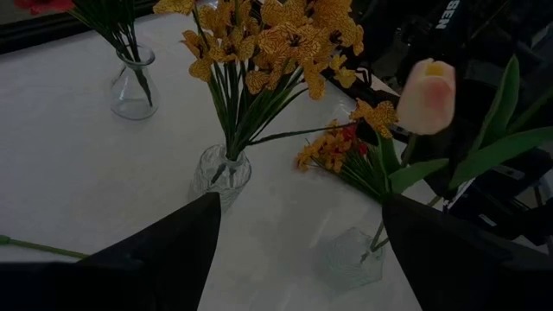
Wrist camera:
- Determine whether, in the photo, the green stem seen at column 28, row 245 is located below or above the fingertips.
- below
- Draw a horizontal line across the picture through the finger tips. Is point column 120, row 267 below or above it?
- below
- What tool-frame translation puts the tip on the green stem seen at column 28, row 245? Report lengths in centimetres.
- left 26.5 cm, down 12.5 cm, forward 13.6 cm
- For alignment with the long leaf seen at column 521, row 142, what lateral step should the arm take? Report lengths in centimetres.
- right 16.1 cm
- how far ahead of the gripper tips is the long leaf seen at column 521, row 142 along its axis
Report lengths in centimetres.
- about 9.2 cm
